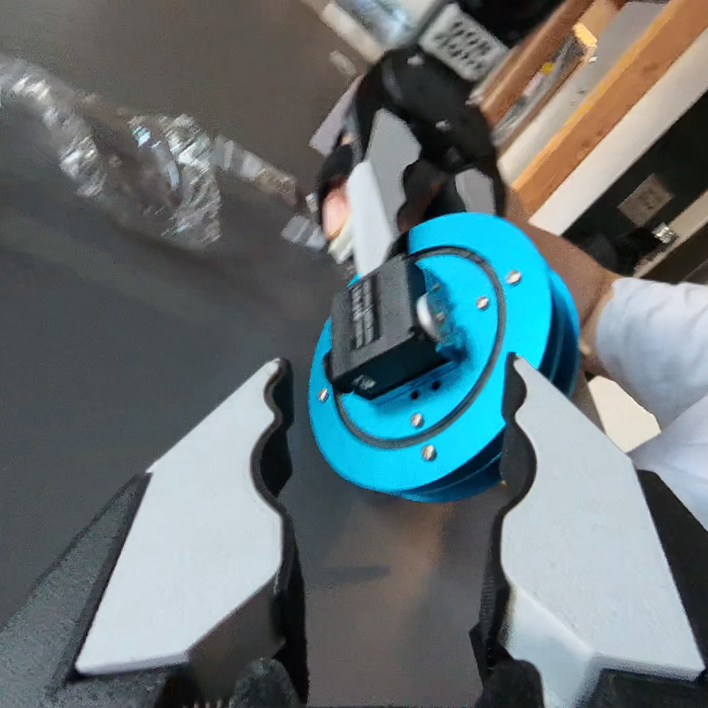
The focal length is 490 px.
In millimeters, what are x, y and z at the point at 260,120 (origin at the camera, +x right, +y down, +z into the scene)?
(-75, -195, 457)

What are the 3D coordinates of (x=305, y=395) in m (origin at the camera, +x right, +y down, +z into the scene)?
(-0.022, 0.023, 0.249)

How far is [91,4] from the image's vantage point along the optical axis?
40.6cm

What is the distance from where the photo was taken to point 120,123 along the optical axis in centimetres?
31.6

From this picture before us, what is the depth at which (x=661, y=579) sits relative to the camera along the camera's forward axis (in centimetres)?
6.4

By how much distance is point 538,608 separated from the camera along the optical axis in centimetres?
6.2

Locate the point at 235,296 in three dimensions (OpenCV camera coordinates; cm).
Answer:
(-5.9, -2.7, 27.1)

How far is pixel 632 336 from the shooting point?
1.433 feet

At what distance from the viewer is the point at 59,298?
20.7cm

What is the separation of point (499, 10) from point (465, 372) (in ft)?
0.63

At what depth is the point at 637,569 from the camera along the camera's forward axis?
0.07m

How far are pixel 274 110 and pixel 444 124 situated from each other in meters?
0.27

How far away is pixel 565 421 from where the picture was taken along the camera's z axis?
0.324ft

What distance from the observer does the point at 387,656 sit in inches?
6.84

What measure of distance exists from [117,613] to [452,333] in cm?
14.1

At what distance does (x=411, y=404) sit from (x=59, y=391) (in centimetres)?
12.3
